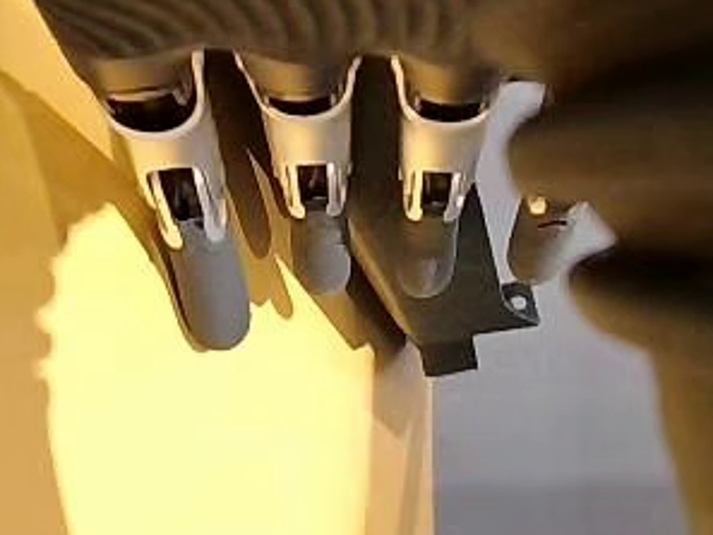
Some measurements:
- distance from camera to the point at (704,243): 2 inches
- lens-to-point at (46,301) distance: 5 inches
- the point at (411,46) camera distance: 3 inches
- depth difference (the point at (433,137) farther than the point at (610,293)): 3 inches
